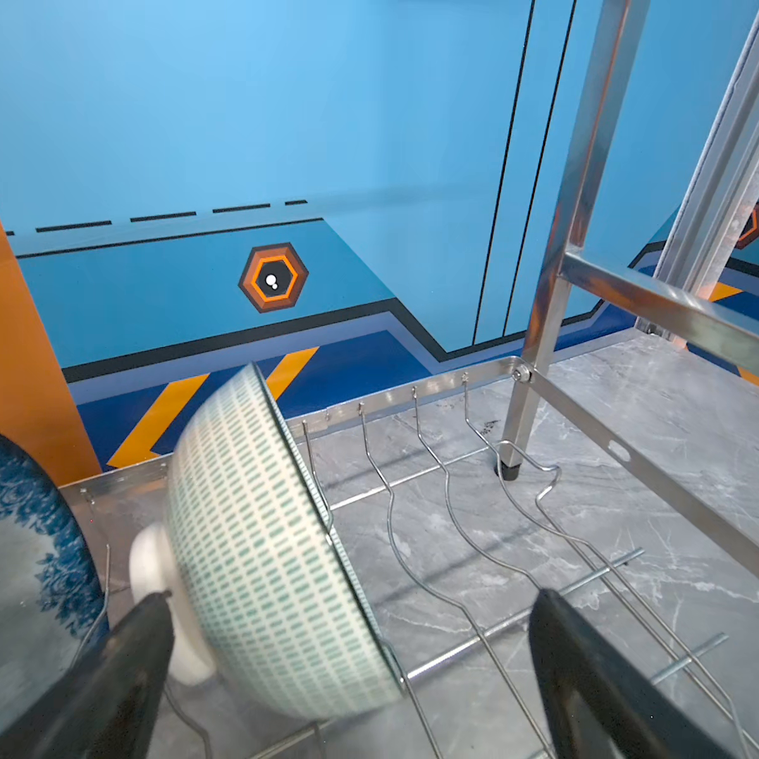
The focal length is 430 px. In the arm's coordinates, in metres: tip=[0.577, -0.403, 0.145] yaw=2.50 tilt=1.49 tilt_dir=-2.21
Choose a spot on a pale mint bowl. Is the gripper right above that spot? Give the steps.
Pale mint bowl: at (272, 558)
Going straight down, the gripper lands at: (353, 636)
Error right in the image ≈ -0.020 m
Error up in the image ≈ 0.010 m
Image right, in the arm's axes = (cos(yaw), sin(yaw)) = (cos(2.50), sin(2.50)) = (-0.801, 0.598)
Image up, in the arm's axes = (-sin(yaw), cos(yaw)) = (-0.598, -0.801)
Move = error right · image right + error up · image up = -0.020 · (-0.801, 0.598) + 0.010 · (-0.598, -0.801) = (0.010, -0.020) m
Target = tip + move = (0.577, -0.403) + (0.010, -0.020) = (0.587, -0.423) m
Length of the move = √(0.010² + (-0.020)²) = 0.022 m
Lined up (within 0.02 m)? 0.022 ≥ 0.02, so no
